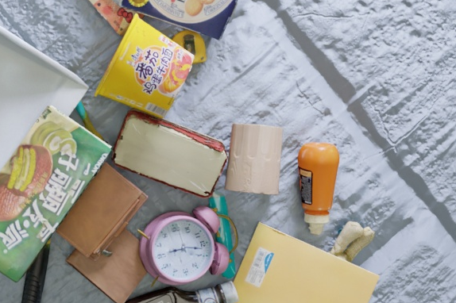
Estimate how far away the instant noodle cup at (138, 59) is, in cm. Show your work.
Edges: (137, 14), (96, 95)
Actual span: about 13.6 cm
Span in pixels = sqrt((137 - 96)^2 + (95 - 14)^2) = 91 px
Focal length: about 730 px
Depth = focal length * actual span / span in pixels = 730 * 13.6 / 91 = 109.1 cm
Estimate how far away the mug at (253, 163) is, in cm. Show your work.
Edges: (254, 124), (254, 193)
Actual span: about 10.9 cm
Span in pixels = 193 - 124 = 69 px
Depth = focal length * actual span / span in pixels = 730 * 10.9 / 69 = 115.3 cm
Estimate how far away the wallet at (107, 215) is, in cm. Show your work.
Edges: (126, 178), (74, 248)
Actual span: about 13.3 cm
Span in pixels = sqrt((126 - 74)^2 + (248 - 178)^2) = 87 px
Depth = focal length * actual span / span in pixels = 730 * 13.3 / 87 = 111.6 cm
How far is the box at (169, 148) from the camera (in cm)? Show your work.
Edges: (118, 134), (221, 173)
Actual span: about 17.1 cm
Span in pixels = sqrt((221 - 118)^2 + (173 - 134)^2) = 110 px
Depth = focal length * actual span / span in pixels = 730 * 17.1 / 110 = 113.5 cm
